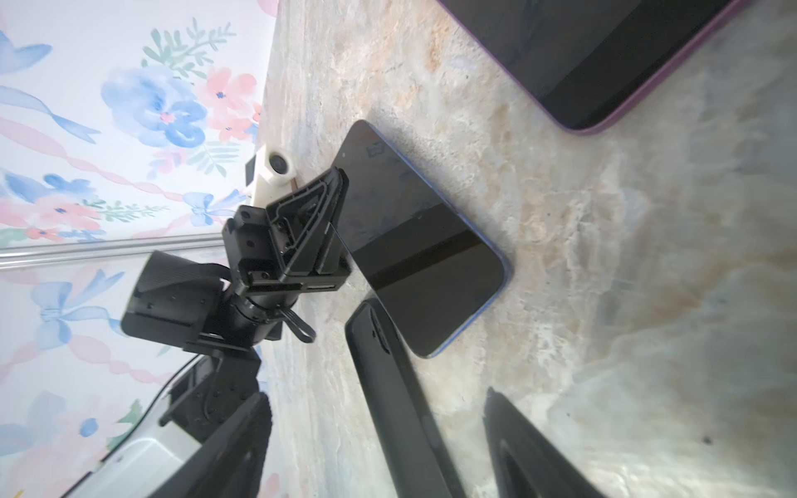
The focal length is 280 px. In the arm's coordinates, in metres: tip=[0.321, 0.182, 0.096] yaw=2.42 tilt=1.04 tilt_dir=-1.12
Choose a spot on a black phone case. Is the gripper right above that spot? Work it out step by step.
Black phone case: at (416, 455)
Where the gripper would land: (512, 345)
Error right in the image ≈ -0.070 m
Error up in the image ≈ -0.110 m
Image right, in the arm's axes = (cos(yaw), sin(yaw)) = (cos(2.42), sin(2.42)) = (-0.751, 0.661)
Image up, in the arm's axes = (-sin(yaw), cos(yaw)) = (-0.661, -0.751)
Move = error right · image right + error up · image up = -0.070 · (-0.751, 0.661) + (-0.110) · (-0.661, -0.751) = (0.125, 0.036) m
Goal = tip + move = (0.321, 0.182) + (0.125, 0.036) = (0.446, 0.218) m
Length of the move = √(0.125² + 0.036²) = 0.130 m
Lined up (within 0.02 m)? 0.130 ≥ 0.02, so no
